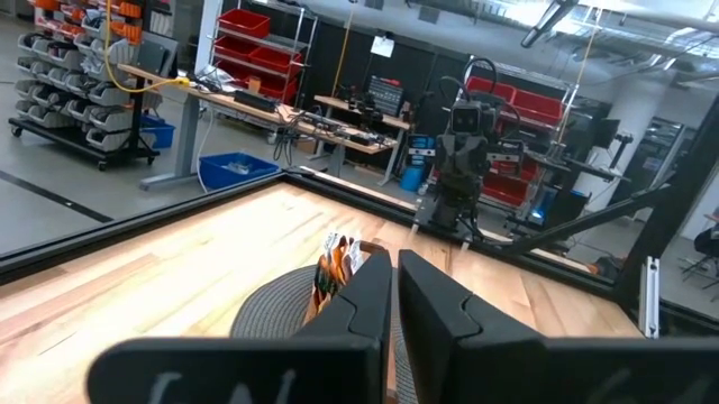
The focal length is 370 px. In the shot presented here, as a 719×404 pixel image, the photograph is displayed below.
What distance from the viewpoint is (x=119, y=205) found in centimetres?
221.7

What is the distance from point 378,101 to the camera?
187.24 inches

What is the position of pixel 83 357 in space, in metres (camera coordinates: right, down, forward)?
(-0.211, 0.115, 0.272)

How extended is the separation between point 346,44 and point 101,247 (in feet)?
15.922

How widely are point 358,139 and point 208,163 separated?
1411 millimetres

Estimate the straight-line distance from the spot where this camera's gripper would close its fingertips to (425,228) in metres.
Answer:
0.655

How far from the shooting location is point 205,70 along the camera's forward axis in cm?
270.0

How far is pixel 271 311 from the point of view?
384 mm

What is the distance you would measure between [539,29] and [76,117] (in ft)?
15.450

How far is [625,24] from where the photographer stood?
4.060m

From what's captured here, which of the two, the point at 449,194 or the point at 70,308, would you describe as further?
the point at 449,194

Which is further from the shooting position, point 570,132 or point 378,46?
point 378,46

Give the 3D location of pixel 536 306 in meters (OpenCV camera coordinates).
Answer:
(0.279, 0.163, 0.580)

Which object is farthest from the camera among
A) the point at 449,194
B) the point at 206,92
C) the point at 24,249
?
the point at 206,92

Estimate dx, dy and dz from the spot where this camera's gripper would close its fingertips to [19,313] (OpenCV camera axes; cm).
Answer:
(-28.9, 6.9, 18.3)

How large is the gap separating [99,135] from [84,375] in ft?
9.759

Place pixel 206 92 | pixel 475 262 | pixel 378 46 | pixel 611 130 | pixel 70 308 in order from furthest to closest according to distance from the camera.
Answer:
pixel 378 46 > pixel 611 130 > pixel 206 92 > pixel 475 262 > pixel 70 308

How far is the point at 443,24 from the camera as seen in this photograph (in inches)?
177.64

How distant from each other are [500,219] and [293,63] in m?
3.225

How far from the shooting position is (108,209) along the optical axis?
7.005ft

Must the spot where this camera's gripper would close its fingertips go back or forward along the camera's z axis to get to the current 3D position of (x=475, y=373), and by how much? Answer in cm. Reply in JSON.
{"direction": "back", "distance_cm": 5.8}

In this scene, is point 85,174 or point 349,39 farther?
point 349,39

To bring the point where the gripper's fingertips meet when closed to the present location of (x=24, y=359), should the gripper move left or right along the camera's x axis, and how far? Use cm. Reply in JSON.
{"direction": "left", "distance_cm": 25.2}

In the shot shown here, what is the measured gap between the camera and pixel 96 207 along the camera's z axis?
212.2 centimetres

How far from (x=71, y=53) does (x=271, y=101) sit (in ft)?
4.796

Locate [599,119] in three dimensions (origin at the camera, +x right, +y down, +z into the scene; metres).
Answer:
(2.500, -0.907, 3.802)

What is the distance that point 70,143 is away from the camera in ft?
8.523
